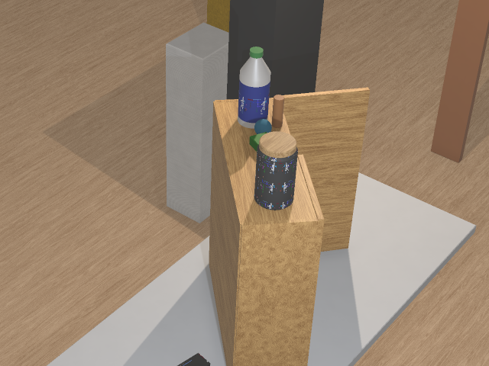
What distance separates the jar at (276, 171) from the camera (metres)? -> 2.02 m
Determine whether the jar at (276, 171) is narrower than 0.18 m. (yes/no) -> yes
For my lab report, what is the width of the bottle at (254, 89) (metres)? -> 0.07 m
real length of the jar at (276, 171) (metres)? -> 0.16 m
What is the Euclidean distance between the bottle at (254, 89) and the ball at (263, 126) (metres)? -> 0.09 m
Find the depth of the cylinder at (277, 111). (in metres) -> 2.30 m
